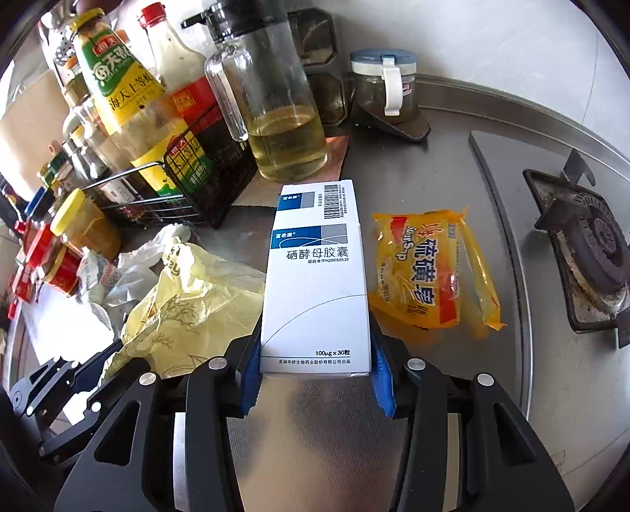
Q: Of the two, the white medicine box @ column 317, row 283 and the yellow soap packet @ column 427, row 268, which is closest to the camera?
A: I'd say the white medicine box.
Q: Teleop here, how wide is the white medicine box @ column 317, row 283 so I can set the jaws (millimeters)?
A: Close to 44 mm.
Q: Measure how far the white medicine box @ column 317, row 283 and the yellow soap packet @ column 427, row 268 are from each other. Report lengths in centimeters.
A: Around 7.1 cm, point to point.
